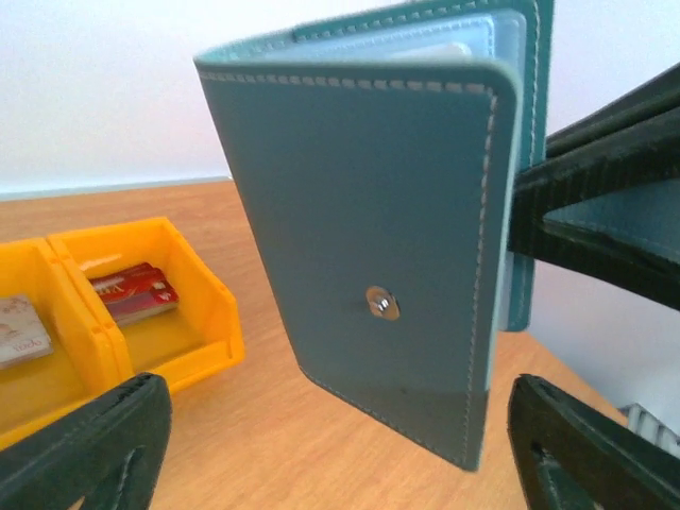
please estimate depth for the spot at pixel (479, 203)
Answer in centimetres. Roughly 7.5 centimetres from the viewpoint.
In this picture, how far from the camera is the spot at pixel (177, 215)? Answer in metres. About 0.604 metres.
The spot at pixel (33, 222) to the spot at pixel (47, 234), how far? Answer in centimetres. I get 2.5 centimetres.
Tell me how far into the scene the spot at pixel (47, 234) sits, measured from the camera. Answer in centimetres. Around 48.4 centimetres.
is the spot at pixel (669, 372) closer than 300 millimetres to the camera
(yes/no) No
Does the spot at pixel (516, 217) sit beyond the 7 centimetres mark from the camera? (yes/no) Yes
